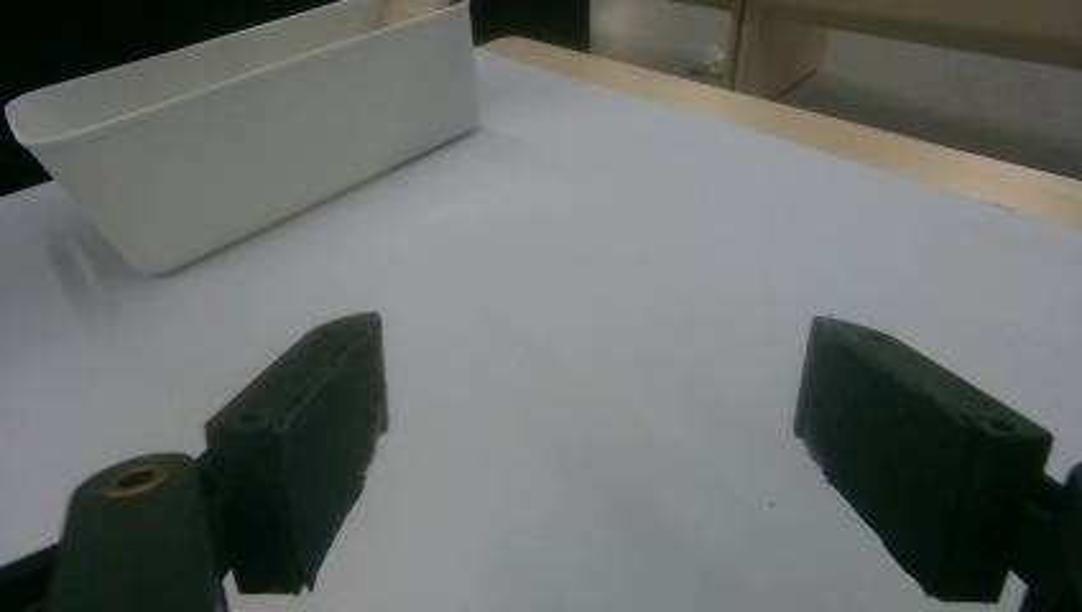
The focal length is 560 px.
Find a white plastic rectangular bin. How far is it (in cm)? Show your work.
Position in the image: (197, 141)
Opposite edges: (66, 191), (472, 72)
Span in pixels = √((472 - 66)² + (191 - 72)²) = 423 px
True span ≈ 25.7 cm
Depth = focal length × true span / span in pixels = 560 × 25.7 / 423 = 34.0 cm
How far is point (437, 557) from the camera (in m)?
0.199
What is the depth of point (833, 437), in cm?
8.7
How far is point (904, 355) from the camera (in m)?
0.079
